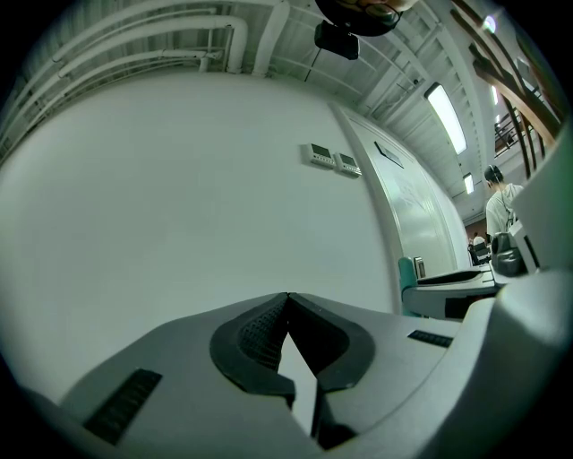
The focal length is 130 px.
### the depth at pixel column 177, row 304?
16.5 centimetres.

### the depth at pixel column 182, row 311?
16.4 centimetres.

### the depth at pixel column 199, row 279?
19.2 centimetres.

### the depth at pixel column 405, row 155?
97.4 centimetres.

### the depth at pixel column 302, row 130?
44.0 centimetres.

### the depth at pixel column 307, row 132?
44.8 centimetres.

